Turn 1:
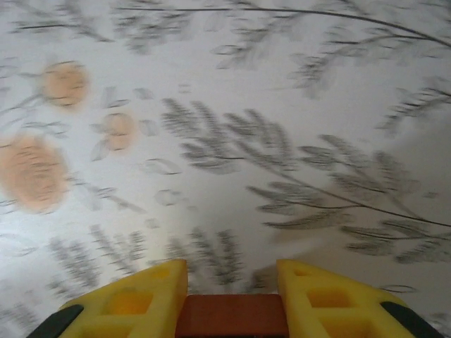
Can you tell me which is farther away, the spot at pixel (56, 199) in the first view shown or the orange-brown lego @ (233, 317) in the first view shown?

the spot at pixel (56, 199) in the first view shown

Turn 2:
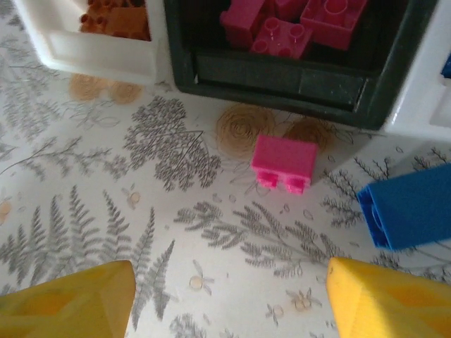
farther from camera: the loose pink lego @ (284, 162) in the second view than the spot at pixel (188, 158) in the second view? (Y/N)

N

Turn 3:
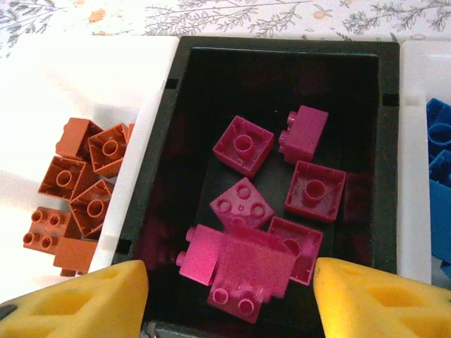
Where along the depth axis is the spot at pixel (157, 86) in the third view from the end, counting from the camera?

approx. 97mm

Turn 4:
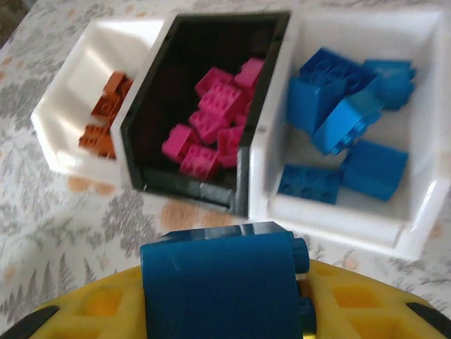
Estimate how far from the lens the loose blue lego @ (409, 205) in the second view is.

approx. 123mm

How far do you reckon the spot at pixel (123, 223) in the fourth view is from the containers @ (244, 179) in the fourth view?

approx. 158mm

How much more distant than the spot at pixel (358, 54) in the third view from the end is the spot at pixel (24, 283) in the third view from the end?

approx. 35mm

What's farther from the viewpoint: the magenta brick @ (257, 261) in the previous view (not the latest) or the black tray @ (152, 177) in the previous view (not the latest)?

the magenta brick

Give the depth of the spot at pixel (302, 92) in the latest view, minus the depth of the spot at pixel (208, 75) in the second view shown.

59mm

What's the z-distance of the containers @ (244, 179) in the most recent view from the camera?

approx. 209mm

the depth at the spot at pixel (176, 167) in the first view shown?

approx. 99mm

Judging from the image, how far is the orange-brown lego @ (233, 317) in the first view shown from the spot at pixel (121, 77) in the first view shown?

approx. 87mm

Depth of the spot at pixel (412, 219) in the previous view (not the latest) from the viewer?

approx. 110mm

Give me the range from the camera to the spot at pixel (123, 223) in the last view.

approx. 293mm

